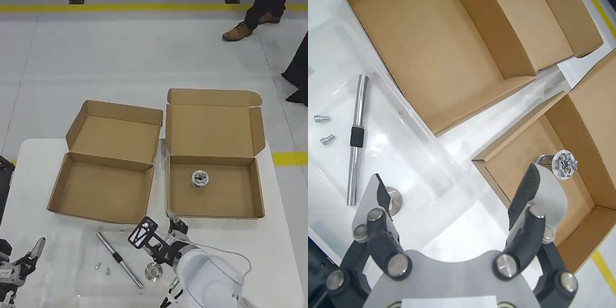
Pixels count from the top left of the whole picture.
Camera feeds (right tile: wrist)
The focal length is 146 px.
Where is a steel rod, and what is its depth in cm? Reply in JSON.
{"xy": [355, 142], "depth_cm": 24.5}
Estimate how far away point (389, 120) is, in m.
0.268
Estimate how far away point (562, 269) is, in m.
0.066
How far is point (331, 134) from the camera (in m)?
0.249
